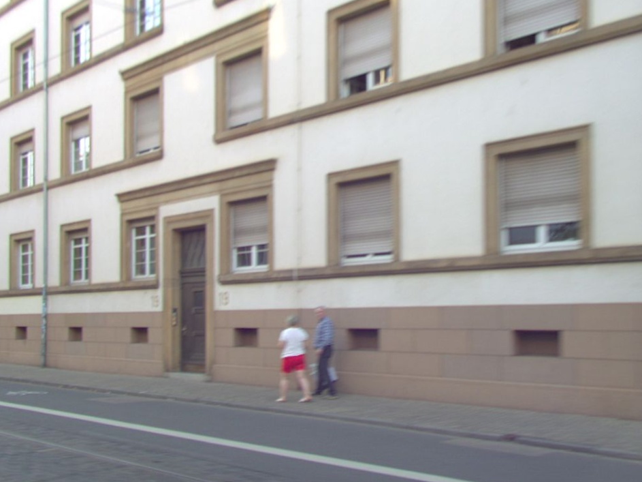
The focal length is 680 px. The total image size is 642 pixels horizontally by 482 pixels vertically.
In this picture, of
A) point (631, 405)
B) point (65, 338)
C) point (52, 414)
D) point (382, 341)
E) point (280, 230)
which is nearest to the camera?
point (631, 405)

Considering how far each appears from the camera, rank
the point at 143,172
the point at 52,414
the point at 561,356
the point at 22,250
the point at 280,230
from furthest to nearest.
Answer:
the point at 22,250 > the point at 143,172 > the point at 280,230 > the point at 52,414 > the point at 561,356

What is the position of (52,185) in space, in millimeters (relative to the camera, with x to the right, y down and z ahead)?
(-8206, -1611, 21253)

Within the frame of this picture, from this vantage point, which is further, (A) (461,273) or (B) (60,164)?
(B) (60,164)

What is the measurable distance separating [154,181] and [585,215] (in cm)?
1125

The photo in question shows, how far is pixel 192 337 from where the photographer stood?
16.7m

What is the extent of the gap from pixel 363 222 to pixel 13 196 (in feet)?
48.7

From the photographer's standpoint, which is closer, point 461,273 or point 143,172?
point 461,273

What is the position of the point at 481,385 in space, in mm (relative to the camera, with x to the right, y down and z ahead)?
(2655, 2313, 10979)

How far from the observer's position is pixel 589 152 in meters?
10.2

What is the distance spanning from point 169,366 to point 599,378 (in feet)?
34.7

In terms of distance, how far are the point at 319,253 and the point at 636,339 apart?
247 inches

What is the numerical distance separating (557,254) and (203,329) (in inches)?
362

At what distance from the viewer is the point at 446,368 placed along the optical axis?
1149cm

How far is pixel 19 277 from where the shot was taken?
2314 centimetres

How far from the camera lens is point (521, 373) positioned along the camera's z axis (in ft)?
34.7

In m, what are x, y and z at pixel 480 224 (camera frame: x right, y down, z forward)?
(2.66, -0.25, 11.29)

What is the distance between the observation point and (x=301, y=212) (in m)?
14.1

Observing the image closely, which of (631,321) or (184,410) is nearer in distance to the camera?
(631,321)

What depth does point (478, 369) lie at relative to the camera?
36.4 ft

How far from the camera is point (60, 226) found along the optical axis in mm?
20900

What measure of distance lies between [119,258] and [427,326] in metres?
10.0

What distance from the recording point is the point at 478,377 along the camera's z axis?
11099 millimetres
